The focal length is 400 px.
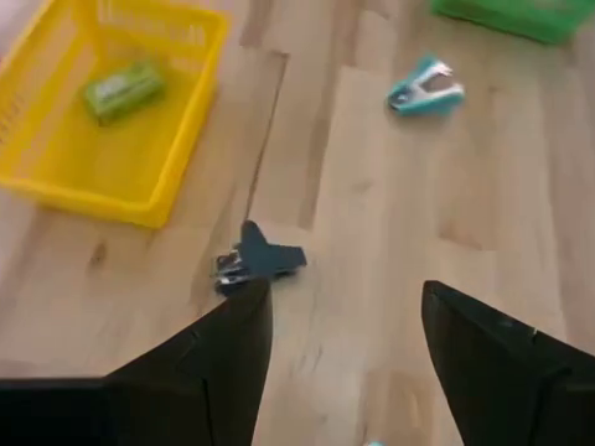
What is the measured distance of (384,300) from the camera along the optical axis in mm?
264

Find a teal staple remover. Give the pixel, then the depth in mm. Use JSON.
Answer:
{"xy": [425, 86], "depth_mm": 324}

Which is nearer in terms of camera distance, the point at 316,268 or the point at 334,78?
the point at 316,268

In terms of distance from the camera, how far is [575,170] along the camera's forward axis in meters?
0.324

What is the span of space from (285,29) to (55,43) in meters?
0.183

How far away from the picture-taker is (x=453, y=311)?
3.33 inches

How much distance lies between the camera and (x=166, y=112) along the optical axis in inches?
12.15

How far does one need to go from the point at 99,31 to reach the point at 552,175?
1.210ft

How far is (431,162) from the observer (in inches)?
12.38

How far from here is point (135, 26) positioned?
29.4 centimetres

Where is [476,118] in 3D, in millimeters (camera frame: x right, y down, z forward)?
(154, -90, 338)

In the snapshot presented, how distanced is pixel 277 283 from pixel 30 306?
14.8 centimetres

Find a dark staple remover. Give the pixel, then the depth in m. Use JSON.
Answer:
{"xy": [259, 259], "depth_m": 0.249}

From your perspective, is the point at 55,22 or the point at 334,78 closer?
the point at 55,22

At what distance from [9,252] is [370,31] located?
33.5cm

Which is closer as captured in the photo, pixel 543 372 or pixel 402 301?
pixel 543 372

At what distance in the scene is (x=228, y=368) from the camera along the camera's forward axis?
69 mm

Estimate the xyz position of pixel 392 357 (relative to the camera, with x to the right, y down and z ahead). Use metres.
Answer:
(0.060, 0.084, 0.248)

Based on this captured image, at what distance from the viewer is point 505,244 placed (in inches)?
11.38
